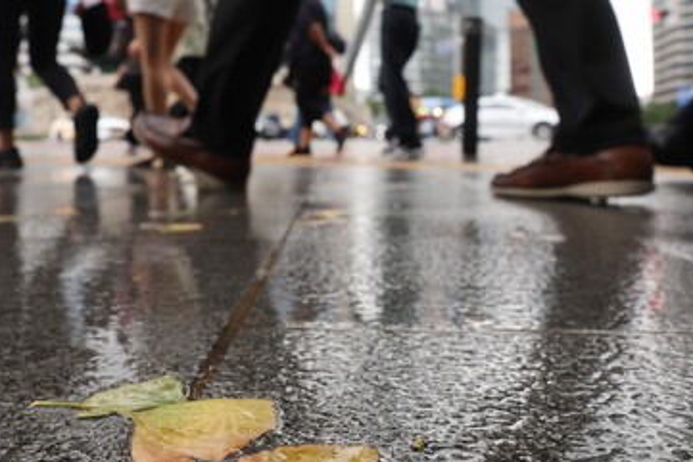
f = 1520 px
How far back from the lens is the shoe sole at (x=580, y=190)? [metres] 2.60 m
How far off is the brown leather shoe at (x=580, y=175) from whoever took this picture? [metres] 2.59 m
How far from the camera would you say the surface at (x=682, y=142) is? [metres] 3.17 m
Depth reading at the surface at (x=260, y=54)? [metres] 2.71 m
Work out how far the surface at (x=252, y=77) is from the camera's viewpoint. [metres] 2.74 m
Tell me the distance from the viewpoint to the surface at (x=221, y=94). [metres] 2.74 m
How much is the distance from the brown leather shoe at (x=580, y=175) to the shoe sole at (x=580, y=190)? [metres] 0.03 m
